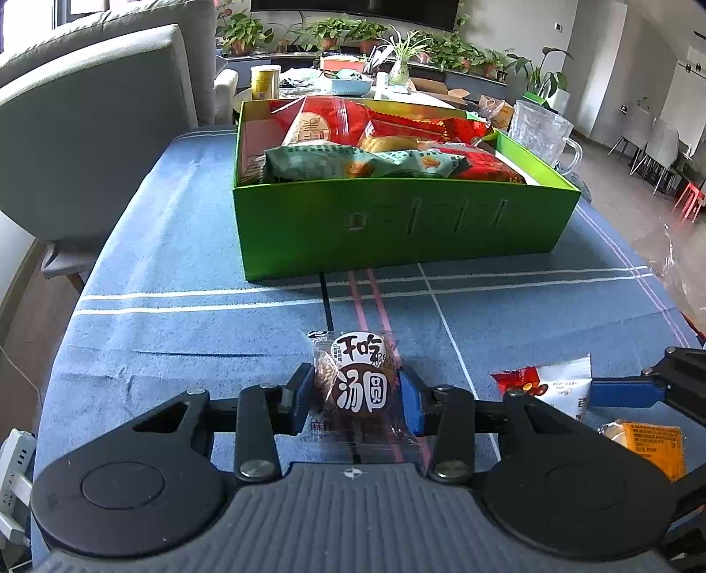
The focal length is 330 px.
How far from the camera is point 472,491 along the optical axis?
0.170 ft

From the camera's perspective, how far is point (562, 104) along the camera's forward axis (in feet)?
7.507

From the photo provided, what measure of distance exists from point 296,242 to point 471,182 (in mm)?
116

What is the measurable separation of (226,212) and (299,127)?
0.101m

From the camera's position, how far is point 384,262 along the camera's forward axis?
22.7 centimetres

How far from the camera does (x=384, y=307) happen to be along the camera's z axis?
0.204 meters

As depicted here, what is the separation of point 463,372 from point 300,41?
8.313ft

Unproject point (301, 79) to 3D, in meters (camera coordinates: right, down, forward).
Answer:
(-0.176, -0.733, 0.942)

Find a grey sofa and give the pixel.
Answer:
[88,132]

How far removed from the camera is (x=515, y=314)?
0.211m

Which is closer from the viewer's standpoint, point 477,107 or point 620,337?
point 620,337

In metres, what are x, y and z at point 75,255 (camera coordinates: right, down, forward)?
(-0.726, -0.102, 0.636)

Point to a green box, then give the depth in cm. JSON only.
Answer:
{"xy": [397, 225], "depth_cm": 20.5}

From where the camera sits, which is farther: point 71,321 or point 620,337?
point 620,337

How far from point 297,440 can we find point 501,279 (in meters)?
0.186

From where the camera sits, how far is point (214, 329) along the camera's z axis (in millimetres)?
178

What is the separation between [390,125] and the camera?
19.9 centimetres

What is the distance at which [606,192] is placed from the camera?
203.9cm

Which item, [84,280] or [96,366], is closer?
[96,366]

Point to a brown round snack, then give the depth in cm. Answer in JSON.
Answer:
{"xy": [360, 381], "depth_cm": 13.8}
